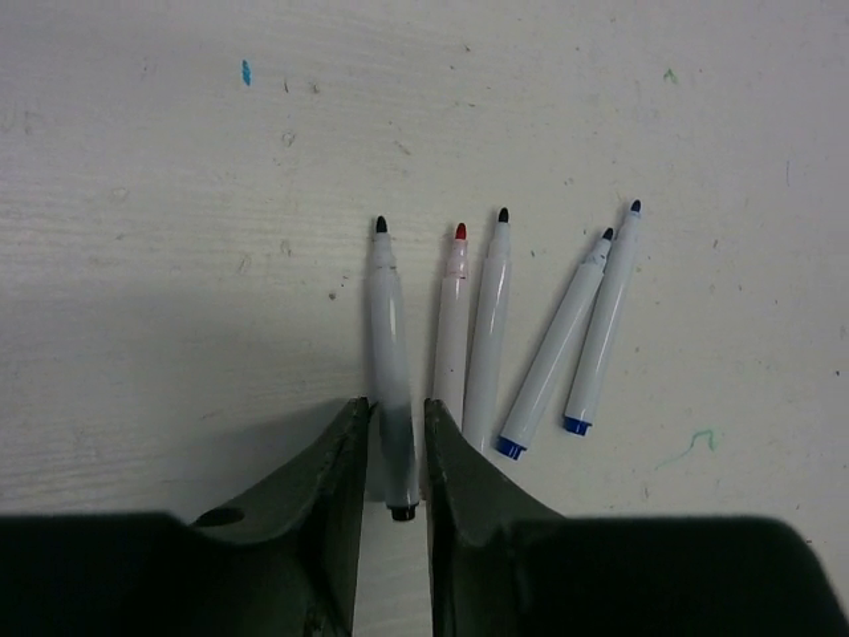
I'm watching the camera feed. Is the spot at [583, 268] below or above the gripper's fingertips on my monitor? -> In the picture, the spot at [583, 268] is above the gripper's fingertips.
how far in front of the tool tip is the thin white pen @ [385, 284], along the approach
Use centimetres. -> About 2.9 centimetres along the axis.
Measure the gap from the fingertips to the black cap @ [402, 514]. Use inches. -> The fingertips are 1.4 inches from the black cap @ [402, 514].
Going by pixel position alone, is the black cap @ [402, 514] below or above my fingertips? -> The black cap @ [402, 514] appears below the fingertips in the image.
